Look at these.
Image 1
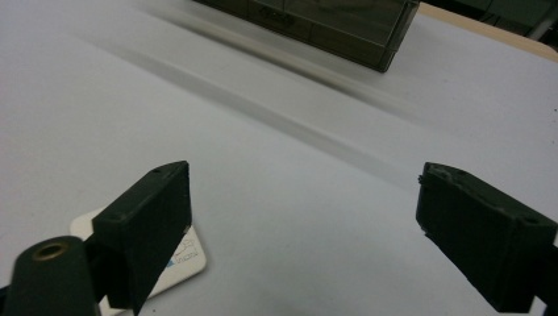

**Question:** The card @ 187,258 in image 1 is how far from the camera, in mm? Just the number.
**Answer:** 150

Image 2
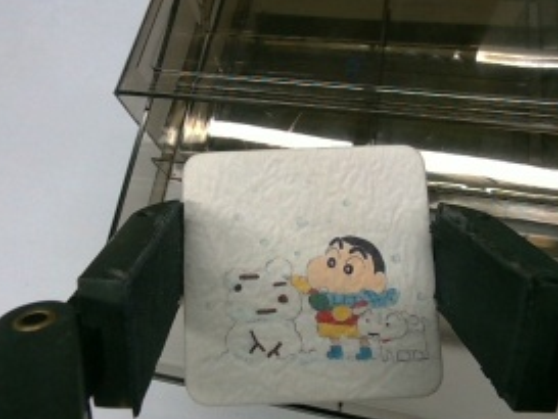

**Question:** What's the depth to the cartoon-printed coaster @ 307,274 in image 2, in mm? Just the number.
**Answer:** 98

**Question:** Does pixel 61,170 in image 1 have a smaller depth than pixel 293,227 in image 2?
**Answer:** no

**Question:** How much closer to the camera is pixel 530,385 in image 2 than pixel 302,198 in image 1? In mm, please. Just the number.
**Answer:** 113

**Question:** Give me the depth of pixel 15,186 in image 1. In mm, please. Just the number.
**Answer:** 168

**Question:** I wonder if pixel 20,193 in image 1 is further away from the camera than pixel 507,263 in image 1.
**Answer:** yes

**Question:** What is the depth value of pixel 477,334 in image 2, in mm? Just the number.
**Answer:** 83

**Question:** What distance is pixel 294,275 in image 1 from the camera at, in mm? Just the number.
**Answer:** 155

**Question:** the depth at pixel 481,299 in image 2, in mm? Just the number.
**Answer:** 81

